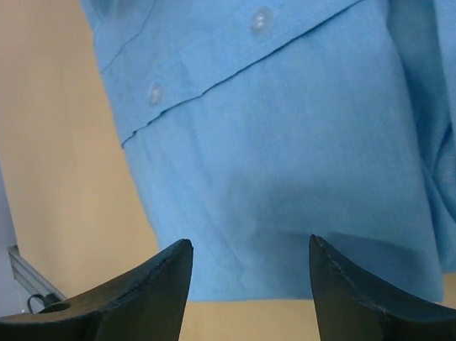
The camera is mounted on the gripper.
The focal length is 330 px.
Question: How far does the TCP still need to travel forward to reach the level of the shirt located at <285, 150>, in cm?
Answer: 4.1 cm.

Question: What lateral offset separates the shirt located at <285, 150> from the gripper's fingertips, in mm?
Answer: 17 mm right.

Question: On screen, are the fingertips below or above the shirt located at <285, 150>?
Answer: Below.

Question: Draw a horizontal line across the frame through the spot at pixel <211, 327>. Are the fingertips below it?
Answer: No.

